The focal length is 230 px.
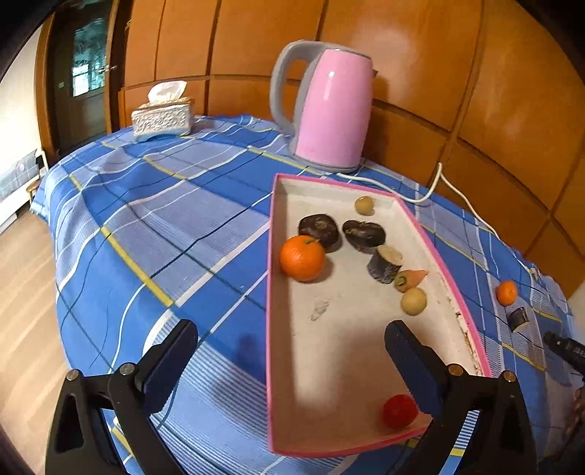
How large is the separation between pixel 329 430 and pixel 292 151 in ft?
1.397

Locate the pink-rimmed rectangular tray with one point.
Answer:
(272,329)

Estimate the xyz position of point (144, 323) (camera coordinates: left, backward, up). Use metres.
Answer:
(0.120, -0.150, -0.057)

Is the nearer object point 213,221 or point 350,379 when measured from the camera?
point 350,379

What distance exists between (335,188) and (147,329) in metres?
0.284

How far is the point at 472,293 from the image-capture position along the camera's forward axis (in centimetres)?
23.9

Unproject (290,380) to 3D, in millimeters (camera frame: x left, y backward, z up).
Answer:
(0, -136, -87)

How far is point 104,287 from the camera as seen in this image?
16.9cm

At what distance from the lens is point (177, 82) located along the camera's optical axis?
422 millimetres

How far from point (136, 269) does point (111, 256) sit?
0.043 m

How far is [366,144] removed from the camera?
1.635ft

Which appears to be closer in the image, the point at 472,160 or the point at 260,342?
the point at 260,342

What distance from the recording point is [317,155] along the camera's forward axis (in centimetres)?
37.4

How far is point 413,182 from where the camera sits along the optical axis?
0.457 m

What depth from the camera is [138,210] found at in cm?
24.0

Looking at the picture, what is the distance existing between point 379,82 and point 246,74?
1.298ft

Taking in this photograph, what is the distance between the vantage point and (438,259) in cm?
21.7
